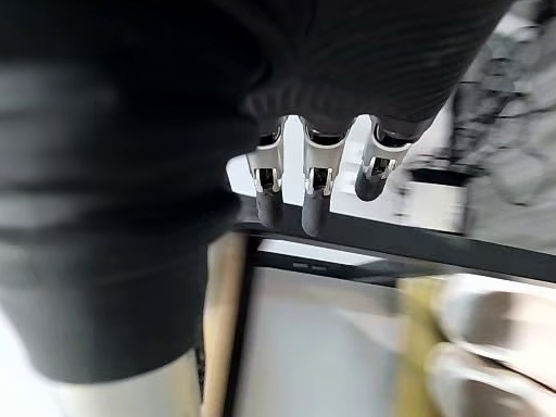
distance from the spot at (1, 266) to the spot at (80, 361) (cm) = 2.2
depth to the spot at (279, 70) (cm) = 5.9
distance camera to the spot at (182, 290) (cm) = 6.4
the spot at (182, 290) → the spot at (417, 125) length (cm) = 7.3
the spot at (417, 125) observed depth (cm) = 8.9
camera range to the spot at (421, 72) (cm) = 6.6
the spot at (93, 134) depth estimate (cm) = 4.6
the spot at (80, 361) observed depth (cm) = 6.1
